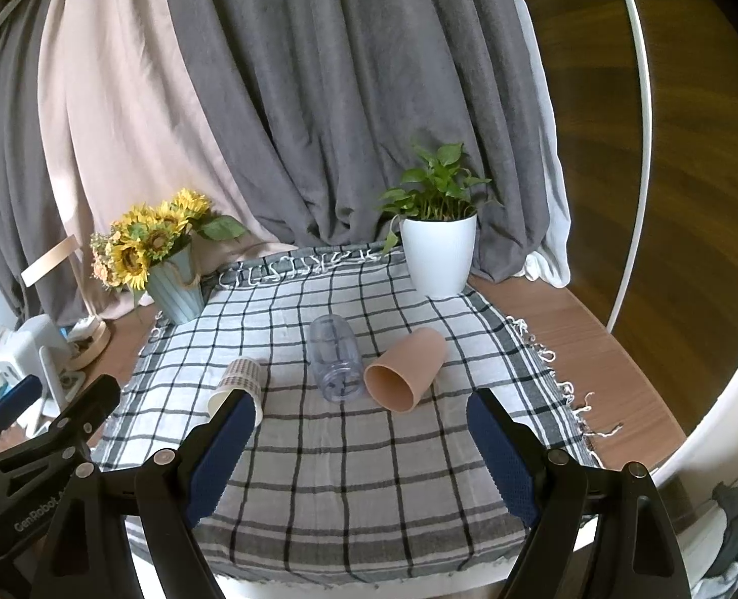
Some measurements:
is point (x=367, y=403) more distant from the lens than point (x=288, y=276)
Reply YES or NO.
NO
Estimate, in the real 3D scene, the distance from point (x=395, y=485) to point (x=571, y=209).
about 554 mm
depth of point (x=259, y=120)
about 513 mm
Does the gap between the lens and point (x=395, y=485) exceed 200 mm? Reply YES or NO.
YES
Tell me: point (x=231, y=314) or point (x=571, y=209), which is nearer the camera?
point (x=571, y=209)
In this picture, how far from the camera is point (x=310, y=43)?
about 458 mm
